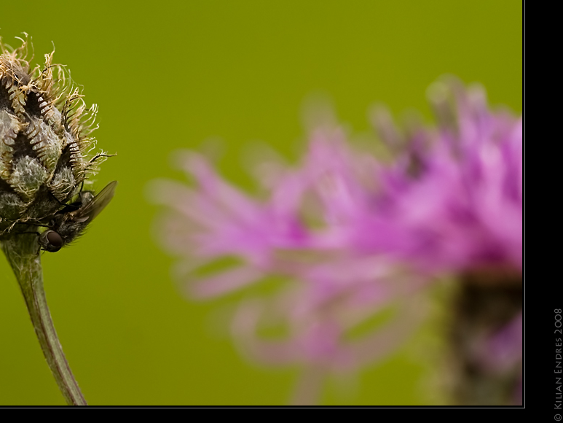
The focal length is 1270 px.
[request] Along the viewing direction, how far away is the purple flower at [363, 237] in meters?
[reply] Its depth is about 0.10 meters.
